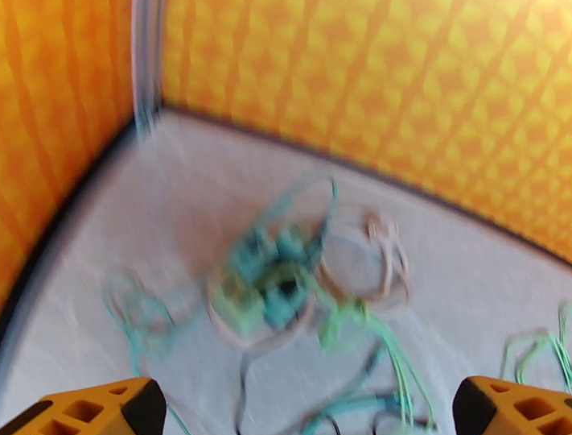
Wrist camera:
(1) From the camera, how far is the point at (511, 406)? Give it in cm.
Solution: Approximately 6.1 cm.
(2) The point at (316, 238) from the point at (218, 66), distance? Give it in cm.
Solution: Straight line: 26.5 cm.
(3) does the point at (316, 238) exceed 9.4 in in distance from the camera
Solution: yes
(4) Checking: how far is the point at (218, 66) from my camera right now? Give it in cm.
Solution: It's roughly 42.2 cm from the lens.
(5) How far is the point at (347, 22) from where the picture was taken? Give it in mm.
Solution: About 337 mm.
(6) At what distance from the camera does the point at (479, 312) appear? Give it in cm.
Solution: It's 37.4 cm away.
